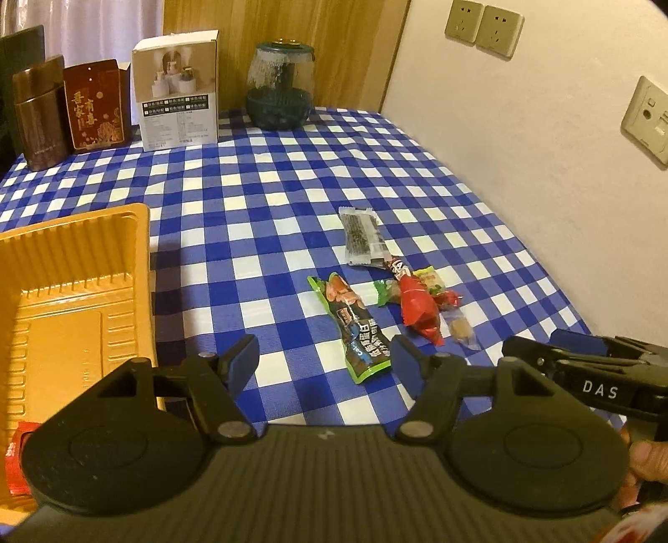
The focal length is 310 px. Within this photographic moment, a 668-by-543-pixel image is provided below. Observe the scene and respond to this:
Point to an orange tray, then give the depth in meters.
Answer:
(138, 251), 0.221 meters

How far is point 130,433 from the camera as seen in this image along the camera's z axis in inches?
1.98

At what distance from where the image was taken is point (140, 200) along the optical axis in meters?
0.35

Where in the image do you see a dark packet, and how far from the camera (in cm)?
(361,238), 33.4 cm

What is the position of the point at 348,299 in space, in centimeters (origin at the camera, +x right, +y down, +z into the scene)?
(2.1, 3.1, 26.6)

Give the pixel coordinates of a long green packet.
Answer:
(355, 330)

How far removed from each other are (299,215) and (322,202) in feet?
0.14

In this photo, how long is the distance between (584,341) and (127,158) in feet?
2.05

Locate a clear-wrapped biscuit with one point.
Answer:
(461, 330)

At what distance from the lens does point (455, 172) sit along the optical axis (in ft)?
1.76

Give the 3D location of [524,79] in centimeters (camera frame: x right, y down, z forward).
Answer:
(31.0, -28.5, 34.4)

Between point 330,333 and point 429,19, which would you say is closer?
point 330,333

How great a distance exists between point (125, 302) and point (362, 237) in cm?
25.5

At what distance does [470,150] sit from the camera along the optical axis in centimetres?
49.3

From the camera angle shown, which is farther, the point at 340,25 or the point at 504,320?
the point at 340,25

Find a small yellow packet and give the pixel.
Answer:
(430, 280)

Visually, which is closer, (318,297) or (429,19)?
(318,297)

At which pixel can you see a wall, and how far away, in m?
(522, 167), 0.399 m

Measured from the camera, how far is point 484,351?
0.913 feet

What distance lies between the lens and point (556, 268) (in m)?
0.37

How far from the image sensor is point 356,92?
0.65 m

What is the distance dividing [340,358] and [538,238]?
0.37 metres

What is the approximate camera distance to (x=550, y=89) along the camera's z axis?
0.31 m
